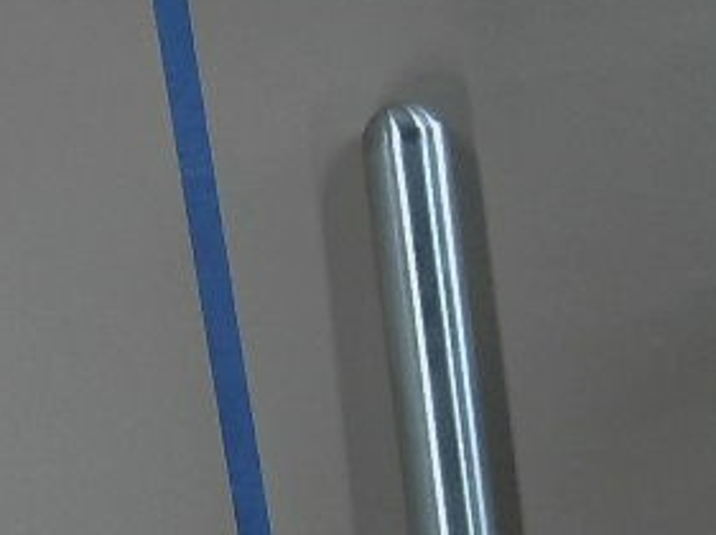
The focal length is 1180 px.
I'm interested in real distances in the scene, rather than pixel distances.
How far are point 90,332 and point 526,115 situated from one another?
0.142 meters

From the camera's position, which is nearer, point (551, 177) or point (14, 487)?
point (14, 487)

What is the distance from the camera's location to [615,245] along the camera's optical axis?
365mm

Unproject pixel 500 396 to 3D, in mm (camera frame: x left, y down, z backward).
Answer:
(-42, 39, -361)

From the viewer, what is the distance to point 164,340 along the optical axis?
34.2 centimetres

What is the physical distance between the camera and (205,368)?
345 mm

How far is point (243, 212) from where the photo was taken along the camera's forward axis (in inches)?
13.58

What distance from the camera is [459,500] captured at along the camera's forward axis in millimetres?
344

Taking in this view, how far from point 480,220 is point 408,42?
56mm

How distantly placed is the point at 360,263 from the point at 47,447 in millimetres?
107

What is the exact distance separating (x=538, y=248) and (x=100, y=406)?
0.137 m

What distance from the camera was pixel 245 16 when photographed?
1.124 feet

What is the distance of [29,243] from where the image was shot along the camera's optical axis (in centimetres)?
33.4

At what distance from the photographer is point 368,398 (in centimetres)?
35.4

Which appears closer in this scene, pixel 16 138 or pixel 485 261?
pixel 16 138

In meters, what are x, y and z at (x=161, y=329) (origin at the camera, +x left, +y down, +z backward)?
(0.057, 0.018, -0.342)

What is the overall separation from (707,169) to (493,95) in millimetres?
68

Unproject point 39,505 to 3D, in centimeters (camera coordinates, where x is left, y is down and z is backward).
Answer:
(9.3, 7.0, -33.8)

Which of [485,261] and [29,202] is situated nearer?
[29,202]

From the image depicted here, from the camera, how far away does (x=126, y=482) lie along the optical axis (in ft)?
1.122

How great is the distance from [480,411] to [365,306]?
0.044 m
